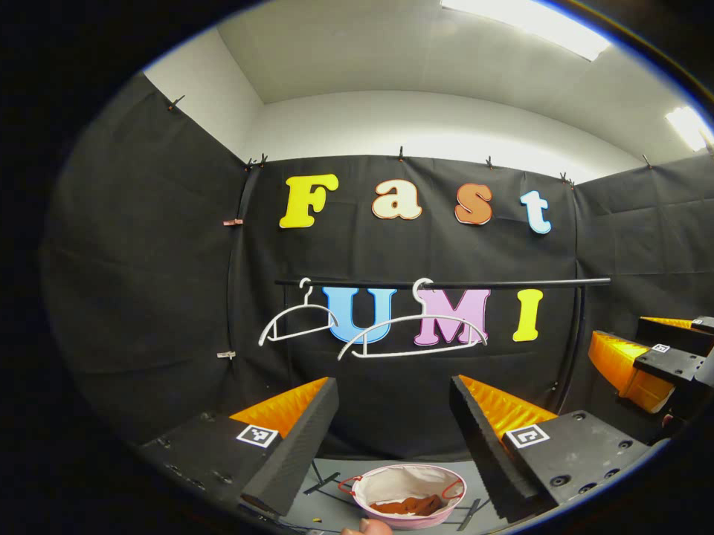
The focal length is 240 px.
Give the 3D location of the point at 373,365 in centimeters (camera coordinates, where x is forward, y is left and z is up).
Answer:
(96.9, -6.1, -49.4)

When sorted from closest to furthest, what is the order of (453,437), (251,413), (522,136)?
(251,413)
(453,437)
(522,136)

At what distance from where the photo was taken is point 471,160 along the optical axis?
1.119 m

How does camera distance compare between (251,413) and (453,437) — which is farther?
(453,437)

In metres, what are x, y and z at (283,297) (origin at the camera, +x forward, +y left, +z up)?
(1.041, 0.337, -0.152)

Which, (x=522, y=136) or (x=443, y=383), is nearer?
(x=443, y=383)

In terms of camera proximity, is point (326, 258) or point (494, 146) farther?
point (494, 146)

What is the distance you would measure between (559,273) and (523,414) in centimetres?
119.5

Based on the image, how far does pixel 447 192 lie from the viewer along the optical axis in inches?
40.78

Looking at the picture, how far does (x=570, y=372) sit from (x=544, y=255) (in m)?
0.745

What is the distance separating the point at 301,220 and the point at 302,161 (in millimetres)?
414

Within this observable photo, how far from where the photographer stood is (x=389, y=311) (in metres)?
1.000

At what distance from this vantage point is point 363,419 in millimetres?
944

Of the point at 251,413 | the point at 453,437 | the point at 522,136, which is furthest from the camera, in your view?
the point at 522,136

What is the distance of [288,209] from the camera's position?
44.72 inches

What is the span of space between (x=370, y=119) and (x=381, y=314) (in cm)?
157.7

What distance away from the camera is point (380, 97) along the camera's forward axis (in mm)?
1511

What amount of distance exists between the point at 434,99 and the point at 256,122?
158.2 centimetres

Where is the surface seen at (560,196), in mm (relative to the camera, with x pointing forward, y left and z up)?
(874, -1068, 457)

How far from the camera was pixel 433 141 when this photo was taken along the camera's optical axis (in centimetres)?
136.4

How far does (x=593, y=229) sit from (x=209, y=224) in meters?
1.870

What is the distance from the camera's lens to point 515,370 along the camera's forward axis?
0.858 metres

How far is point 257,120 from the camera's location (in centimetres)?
166.2
